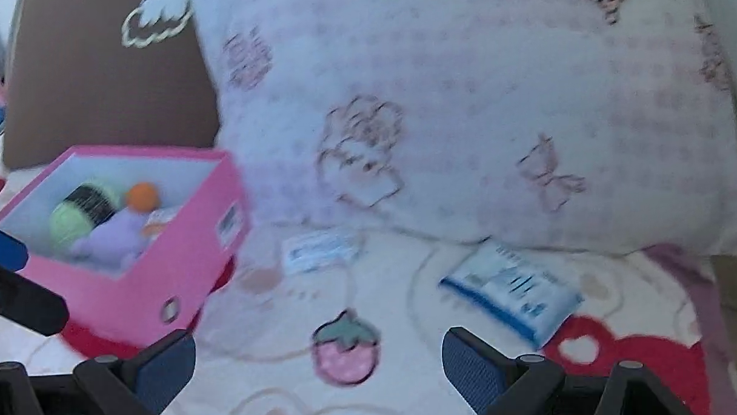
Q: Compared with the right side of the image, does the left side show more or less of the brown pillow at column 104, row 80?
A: More
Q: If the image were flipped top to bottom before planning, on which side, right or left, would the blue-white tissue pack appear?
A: Right
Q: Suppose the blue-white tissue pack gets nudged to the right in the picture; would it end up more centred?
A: No
